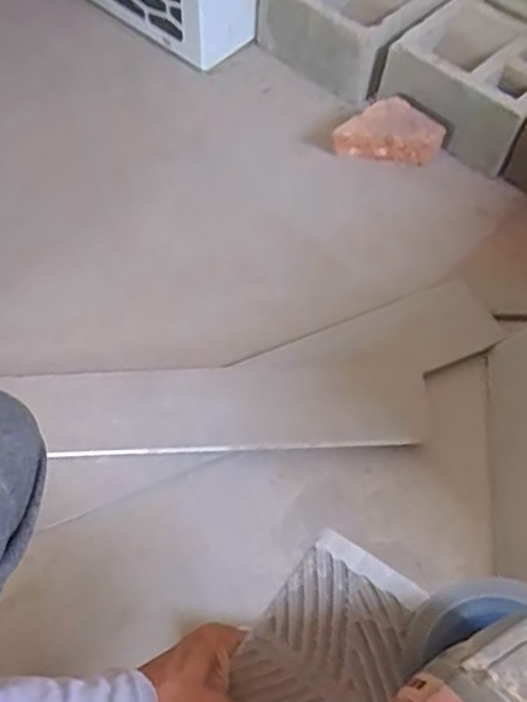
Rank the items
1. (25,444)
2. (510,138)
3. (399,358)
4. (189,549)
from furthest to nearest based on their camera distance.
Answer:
(510,138), (399,358), (189,549), (25,444)

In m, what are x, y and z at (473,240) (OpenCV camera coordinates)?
(0.255, -0.133, 0.924)

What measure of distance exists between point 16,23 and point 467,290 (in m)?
0.825

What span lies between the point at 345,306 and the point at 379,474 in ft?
0.668

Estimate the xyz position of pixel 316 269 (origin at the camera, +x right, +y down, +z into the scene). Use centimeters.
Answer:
(6.2, -9.6, 88.3)

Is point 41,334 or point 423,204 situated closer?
point 41,334

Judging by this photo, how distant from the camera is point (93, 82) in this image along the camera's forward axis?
105.1 cm

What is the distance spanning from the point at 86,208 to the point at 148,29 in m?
0.317

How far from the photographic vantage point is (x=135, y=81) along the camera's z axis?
1038 millimetres

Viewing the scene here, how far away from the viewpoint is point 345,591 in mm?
394

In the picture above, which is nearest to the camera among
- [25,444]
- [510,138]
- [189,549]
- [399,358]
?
[25,444]

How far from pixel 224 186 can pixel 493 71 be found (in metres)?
0.361

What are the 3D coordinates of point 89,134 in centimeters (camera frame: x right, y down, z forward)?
(-25.2, -31.0, 104.2)

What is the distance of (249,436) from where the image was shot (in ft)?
2.401

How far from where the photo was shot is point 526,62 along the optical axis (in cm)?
95.1

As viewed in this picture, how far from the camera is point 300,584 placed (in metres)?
0.399

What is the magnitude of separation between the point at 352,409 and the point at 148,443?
8.63 inches

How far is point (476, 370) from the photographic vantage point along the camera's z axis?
80.6cm

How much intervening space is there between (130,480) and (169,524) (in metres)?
0.059

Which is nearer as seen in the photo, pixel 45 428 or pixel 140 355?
pixel 45 428

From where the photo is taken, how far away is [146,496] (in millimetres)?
695

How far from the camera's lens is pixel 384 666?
0.396 metres

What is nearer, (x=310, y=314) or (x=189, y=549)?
(x=189, y=549)
